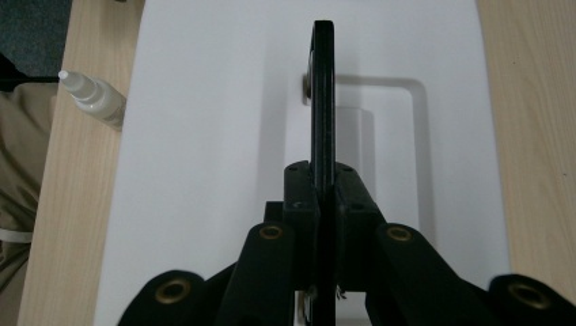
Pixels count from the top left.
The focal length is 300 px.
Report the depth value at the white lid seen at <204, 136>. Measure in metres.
0.126 m
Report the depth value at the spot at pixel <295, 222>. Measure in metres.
0.076 m
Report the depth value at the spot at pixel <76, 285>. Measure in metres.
0.259 m
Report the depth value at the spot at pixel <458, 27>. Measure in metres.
0.150 m
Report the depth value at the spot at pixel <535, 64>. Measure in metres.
0.323 m
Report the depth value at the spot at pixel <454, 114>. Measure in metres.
0.134 m
